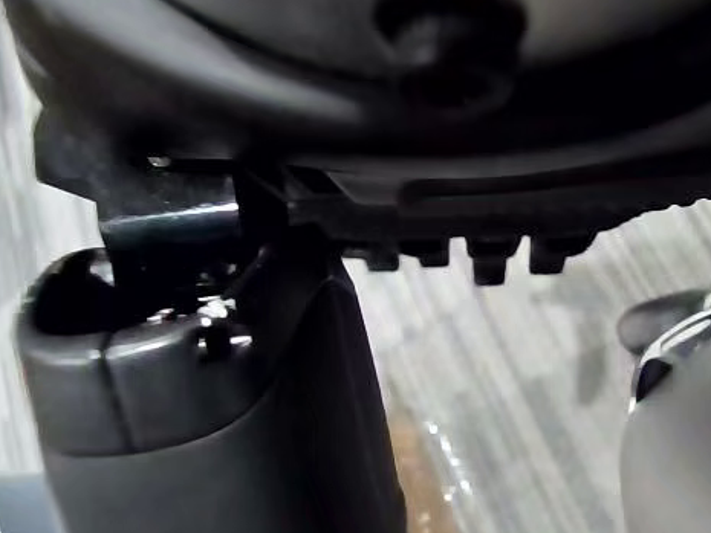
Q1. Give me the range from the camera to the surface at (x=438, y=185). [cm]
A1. 6.5 cm

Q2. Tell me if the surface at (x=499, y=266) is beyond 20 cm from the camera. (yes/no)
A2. No

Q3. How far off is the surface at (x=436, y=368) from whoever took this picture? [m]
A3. 0.659 m

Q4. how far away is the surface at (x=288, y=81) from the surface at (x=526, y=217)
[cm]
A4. 4.0 cm

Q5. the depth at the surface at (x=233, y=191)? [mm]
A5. 60 mm

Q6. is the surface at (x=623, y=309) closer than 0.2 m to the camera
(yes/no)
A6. No

